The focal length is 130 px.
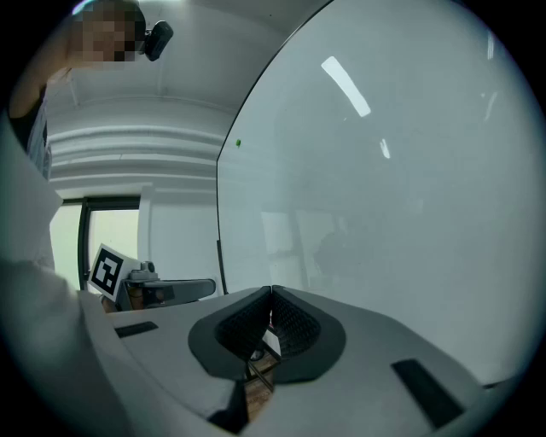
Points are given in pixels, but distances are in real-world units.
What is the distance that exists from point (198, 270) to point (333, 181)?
4.472 ft

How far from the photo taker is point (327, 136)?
0.566 ft

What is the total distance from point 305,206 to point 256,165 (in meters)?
0.226

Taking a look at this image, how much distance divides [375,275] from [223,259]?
2.348 feet

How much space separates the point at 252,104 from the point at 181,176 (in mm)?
1245

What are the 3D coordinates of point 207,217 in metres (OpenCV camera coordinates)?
(-0.688, -0.034, 1.299)

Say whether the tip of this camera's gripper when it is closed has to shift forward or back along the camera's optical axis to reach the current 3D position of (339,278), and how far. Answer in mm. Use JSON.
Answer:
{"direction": "forward", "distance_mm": 54}

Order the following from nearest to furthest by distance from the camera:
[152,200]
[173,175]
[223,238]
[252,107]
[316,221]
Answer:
[316,221] → [252,107] → [223,238] → [152,200] → [173,175]

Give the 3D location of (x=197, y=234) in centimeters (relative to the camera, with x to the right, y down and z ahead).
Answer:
(-75.8, 14.1, 120.5)

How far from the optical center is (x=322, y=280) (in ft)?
0.604

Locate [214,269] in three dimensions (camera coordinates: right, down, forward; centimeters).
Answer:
(-58.3, 49.7, 120.4)

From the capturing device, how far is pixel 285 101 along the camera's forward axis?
24.8 centimetres

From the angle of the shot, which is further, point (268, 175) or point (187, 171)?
point (187, 171)

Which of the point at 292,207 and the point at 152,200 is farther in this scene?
the point at 152,200

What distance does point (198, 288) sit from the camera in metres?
0.156

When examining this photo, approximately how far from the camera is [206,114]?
1.475 meters

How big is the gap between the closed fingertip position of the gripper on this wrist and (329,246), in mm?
116

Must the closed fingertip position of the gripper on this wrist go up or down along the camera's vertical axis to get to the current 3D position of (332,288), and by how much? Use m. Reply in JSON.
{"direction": "down", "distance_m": 0.049}

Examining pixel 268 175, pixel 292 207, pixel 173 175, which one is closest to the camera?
pixel 292 207

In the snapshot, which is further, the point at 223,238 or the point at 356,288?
the point at 223,238

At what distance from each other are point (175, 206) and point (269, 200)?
129.1cm

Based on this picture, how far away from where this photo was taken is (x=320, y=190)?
19.0 centimetres

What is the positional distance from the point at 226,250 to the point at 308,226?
539 mm

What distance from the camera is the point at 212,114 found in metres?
1.523

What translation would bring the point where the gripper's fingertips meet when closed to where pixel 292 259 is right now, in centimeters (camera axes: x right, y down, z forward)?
(4.6, 2.2, 13.6)

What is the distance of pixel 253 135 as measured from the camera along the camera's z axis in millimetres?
381

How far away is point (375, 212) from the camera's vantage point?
0.412 feet
